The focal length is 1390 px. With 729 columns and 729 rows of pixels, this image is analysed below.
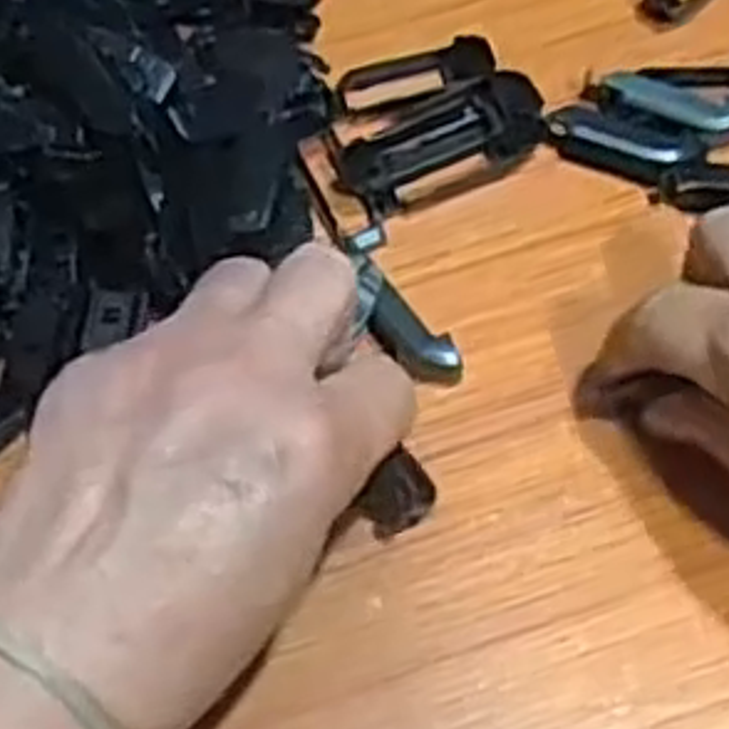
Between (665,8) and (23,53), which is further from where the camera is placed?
(665,8)

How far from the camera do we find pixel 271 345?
1.079ft

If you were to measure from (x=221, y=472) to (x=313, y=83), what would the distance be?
0.19 m

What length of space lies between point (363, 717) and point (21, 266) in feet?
0.55

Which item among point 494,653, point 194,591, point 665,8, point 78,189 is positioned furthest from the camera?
point 665,8

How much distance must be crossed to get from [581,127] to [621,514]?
0.431ft

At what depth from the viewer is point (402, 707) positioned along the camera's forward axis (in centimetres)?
37.6

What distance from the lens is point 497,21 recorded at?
18.87 inches

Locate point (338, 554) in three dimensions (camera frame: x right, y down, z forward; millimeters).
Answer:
(-7, 54, 394)

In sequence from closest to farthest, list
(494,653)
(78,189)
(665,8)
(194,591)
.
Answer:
1. (194,591)
2. (494,653)
3. (78,189)
4. (665,8)

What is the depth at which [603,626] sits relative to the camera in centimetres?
38.5

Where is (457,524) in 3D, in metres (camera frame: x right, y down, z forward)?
(0.027, 0.046, 0.399)

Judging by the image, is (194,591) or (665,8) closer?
(194,591)

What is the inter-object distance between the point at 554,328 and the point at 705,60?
0.12 m

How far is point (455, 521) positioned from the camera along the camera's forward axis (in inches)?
15.73

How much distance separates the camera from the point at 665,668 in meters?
0.38

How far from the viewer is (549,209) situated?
446 mm

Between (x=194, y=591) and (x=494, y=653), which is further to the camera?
(x=494, y=653)

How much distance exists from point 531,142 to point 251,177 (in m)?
0.10

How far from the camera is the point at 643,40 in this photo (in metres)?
0.47

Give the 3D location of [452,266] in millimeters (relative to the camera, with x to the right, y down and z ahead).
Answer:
(28, -31, 436)

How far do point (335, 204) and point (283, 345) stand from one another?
12.4 centimetres

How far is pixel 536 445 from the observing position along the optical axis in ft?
1.34
